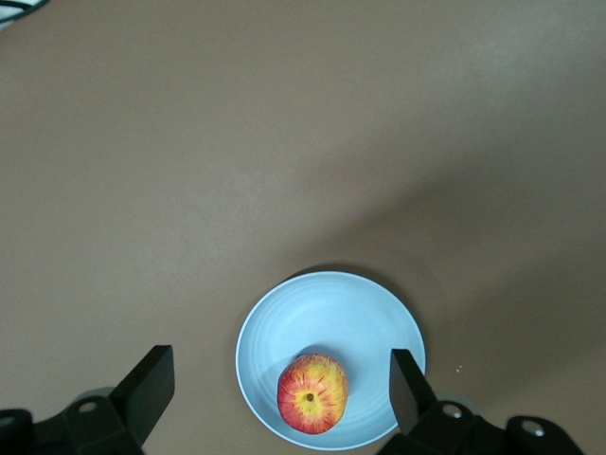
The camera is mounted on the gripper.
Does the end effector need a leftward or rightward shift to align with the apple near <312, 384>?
That's right.
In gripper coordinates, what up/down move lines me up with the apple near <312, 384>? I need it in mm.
It's 99 mm down in the gripper's frame.
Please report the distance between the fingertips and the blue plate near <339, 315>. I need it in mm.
239 mm in a straight line.
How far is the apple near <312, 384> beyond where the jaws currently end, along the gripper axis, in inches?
The apple near <312, 384>: 7.0 in.
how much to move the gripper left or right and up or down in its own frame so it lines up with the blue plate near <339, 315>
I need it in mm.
It's 46 mm right and 48 mm down.
